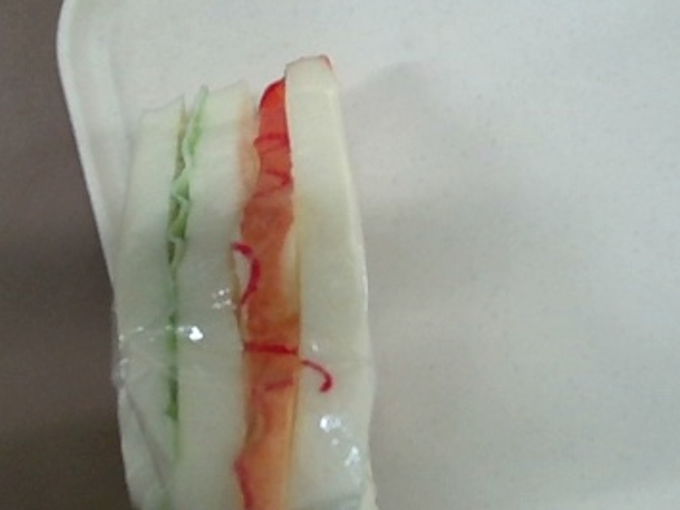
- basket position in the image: no basket visible
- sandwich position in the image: (x=240, y=328)
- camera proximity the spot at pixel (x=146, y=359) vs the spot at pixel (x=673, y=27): the spot at pixel (x=146, y=359)
